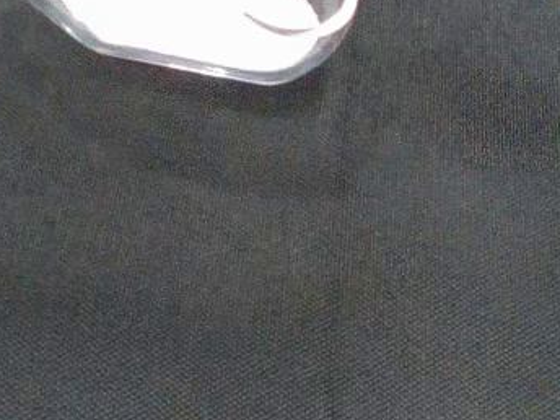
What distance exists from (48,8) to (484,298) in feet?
0.317

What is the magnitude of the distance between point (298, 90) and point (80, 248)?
5.3 centimetres

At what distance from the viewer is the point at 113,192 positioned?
17.5 centimetres

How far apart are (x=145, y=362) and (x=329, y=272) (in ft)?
0.116

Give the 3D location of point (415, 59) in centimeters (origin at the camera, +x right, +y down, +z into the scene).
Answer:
(2.7, -3.0, 19.8)

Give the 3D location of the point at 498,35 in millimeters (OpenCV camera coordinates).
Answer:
(44, -35, 204)

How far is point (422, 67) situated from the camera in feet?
0.646

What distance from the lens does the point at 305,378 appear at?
6.31 inches

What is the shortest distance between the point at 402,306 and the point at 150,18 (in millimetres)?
71

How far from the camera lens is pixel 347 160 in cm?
18.4

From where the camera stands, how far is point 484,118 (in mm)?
192

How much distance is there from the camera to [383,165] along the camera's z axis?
0.604ft

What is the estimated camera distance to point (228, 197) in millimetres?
177

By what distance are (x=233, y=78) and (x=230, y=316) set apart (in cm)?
5.0

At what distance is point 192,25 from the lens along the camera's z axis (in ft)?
0.609

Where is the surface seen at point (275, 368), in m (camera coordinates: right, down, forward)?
(-0.001, 0.026, 0.161)

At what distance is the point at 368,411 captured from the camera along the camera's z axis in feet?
0.520

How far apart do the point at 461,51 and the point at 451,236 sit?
43mm
